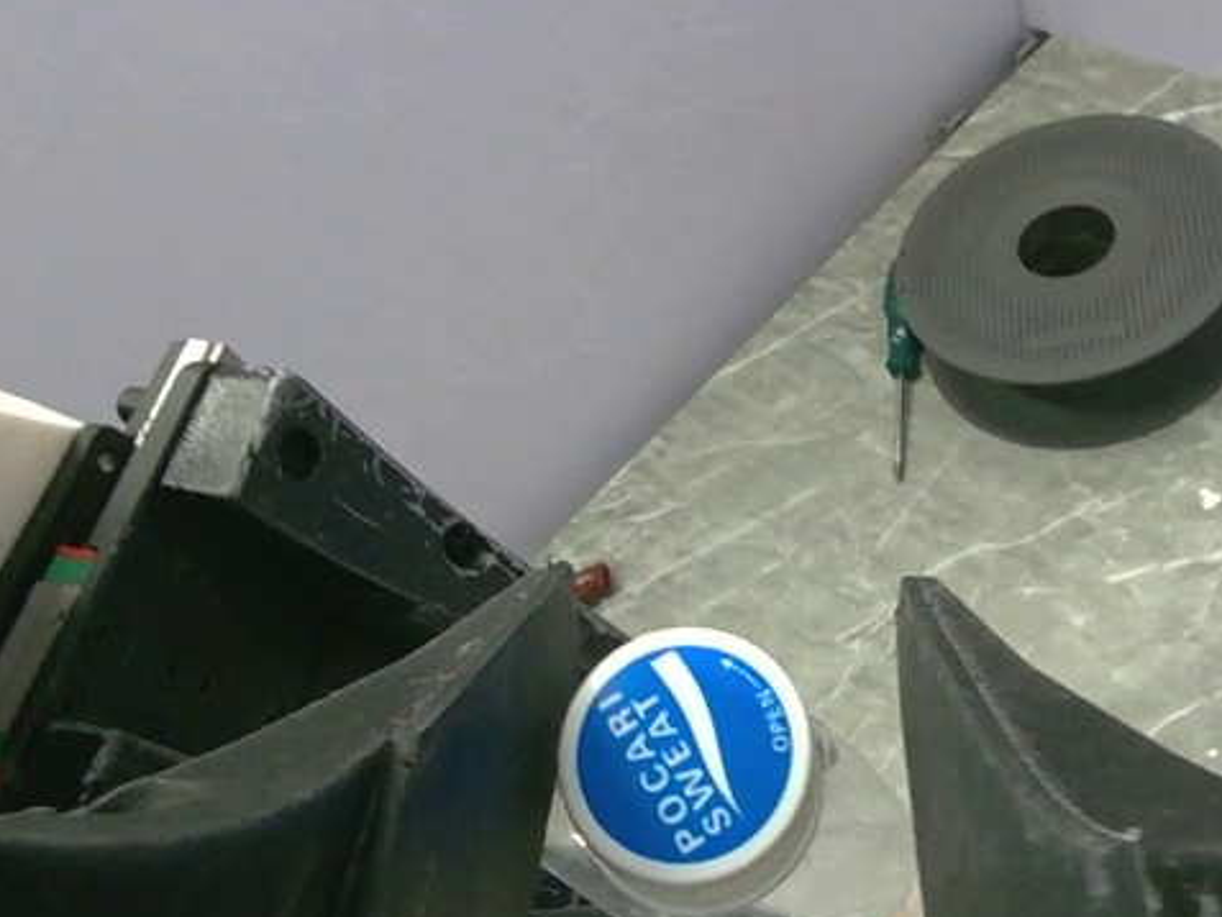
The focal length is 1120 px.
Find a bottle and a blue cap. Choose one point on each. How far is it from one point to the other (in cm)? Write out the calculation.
Bottle: at (726, 826), depth ≈ 12.5 cm
Blue cap: at (687, 749), depth ≈ 12.7 cm
Offset in the image plane ≈ 0.9 cm
Depth offset = 12.7 - 12.5 = 0.2 cm
Straight-line distance = √(offset in the image plane² + depth offset²) = √(0.9² + 0.2²) = 0.9 cm
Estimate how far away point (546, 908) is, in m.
0.186
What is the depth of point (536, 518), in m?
0.749
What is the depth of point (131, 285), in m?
0.531
